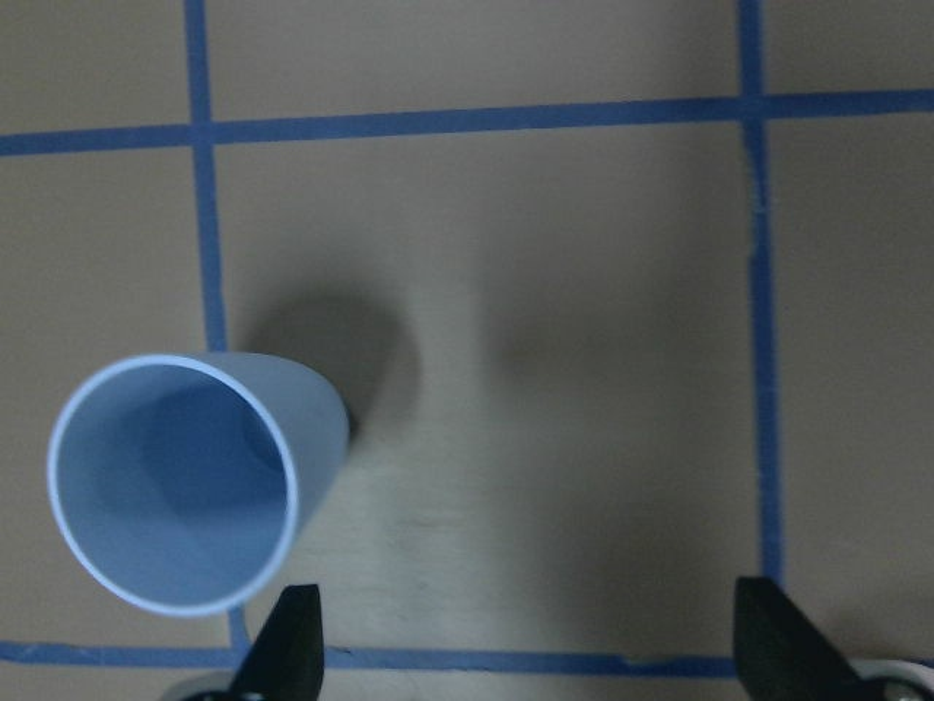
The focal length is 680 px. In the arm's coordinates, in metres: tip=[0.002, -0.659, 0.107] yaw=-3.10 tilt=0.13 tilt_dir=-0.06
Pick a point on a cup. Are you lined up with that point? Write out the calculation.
Cup: pixel (148, 514)
Where the gripper would land: (539, 462)
Error right in the image ≈ -0.137 m
Error up in the image ≈ -0.006 m
Image right, in the arm's axes = (cos(yaw), sin(yaw)) = (cos(-3.10), sin(-3.10)) = (-0.999, -0.042)
Image up, in the arm's axes = (-sin(yaw), cos(yaw)) = (0.042, -0.999)
Move = error right · image right + error up · image up = -0.137 · (-0.999, -0.042) + (-0.006) · (0.042, -0.999) = (0.137, 0.012) m
New position = tip + move = (0.002, -0.659) + (0.137, 0.012) = (0.139, -0.647) m
Length of the move = √(0.137² + 0.012²) = 0.138 m
Lined up (within 0.02 m)? 0.138 ≥ 0.02, so no
